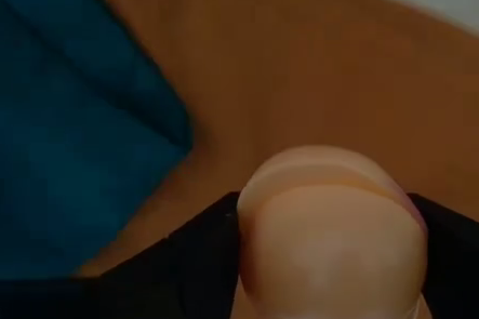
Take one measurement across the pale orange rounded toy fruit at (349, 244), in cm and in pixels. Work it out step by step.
Physical size ≈ 4.5 cm
Edge pixels: (242, 244), (426, 244)
Size in the image = 426 - 242 = 184 px
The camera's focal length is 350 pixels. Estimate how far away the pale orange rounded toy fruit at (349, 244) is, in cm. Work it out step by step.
Depth = focal length × physical size / size in the image = 350 × 4.5 / 184 = 8.6 cm
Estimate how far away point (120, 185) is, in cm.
14.3
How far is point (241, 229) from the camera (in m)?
0.09
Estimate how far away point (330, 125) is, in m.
0.17
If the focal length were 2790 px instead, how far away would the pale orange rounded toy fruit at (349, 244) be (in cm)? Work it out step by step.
Depth = focal length × physical size / size in the image = 2790 × 4.5 / 184 = 68.2 cm
